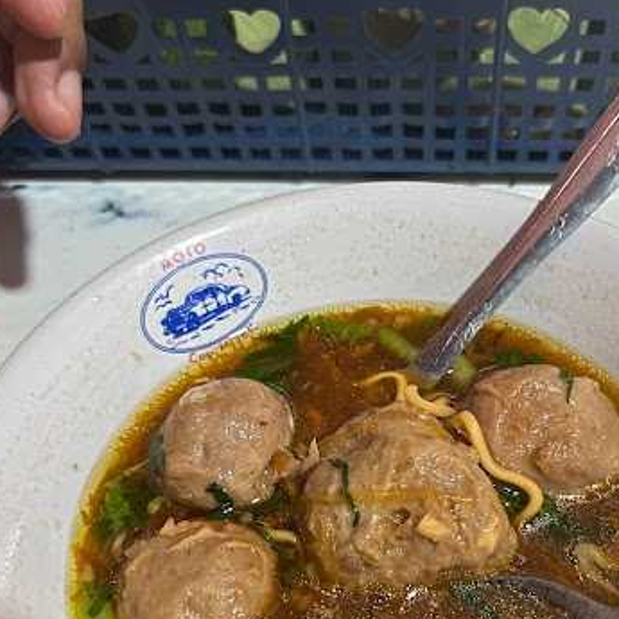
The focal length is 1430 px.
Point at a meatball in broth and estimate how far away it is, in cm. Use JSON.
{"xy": [402, 505], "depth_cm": 31.8}
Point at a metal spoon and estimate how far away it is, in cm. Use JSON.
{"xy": [594, 171], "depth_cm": 32.0}
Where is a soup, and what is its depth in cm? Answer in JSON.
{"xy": [384, 585], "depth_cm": 32.3}
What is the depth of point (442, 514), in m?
0.317
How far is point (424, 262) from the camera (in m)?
0.359
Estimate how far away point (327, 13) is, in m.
0.377
